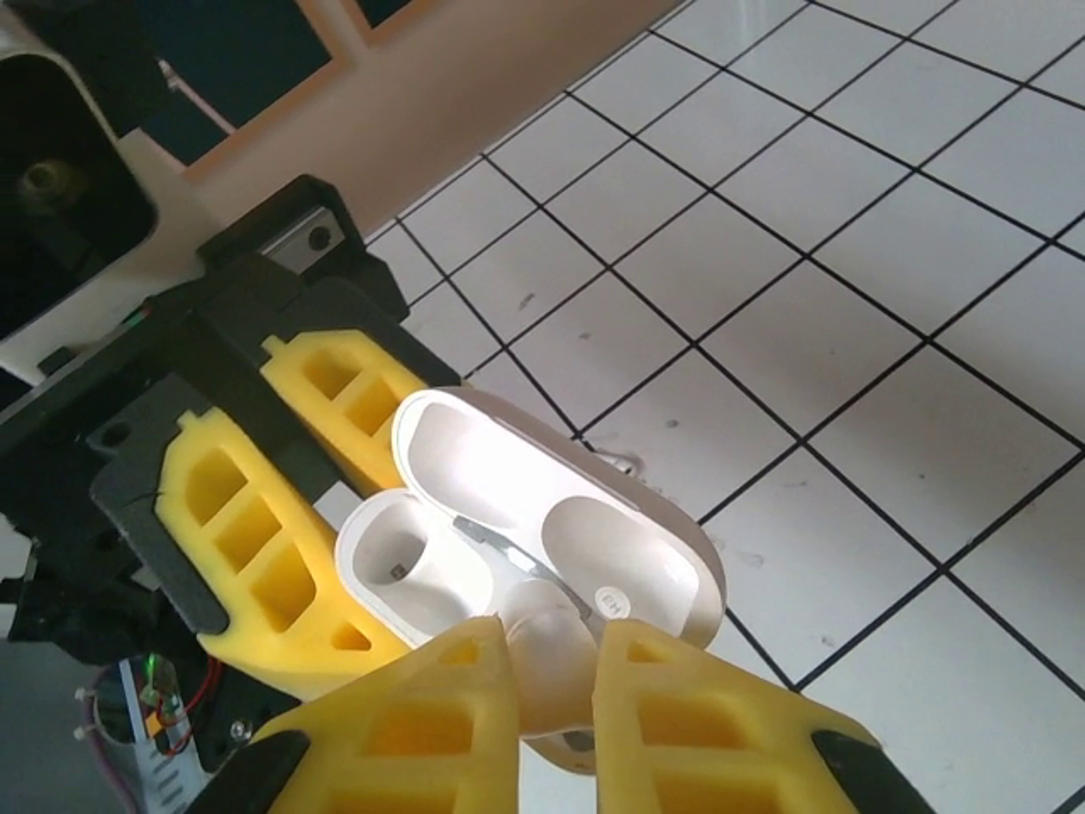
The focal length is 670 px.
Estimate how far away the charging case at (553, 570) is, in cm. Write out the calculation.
True span ≈ 5.7 cm
Opposite edges: (392, 490), (702, 645)
Span in the image = √((702 - 392)² + (645 - 490)²) = 347 px
Distance from the camera = focal length · true span / span in the image = 670 · 5.7 / 347 = 11.0 cm
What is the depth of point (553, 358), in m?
0.489
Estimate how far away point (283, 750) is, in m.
0.060
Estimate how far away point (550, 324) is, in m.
0.504
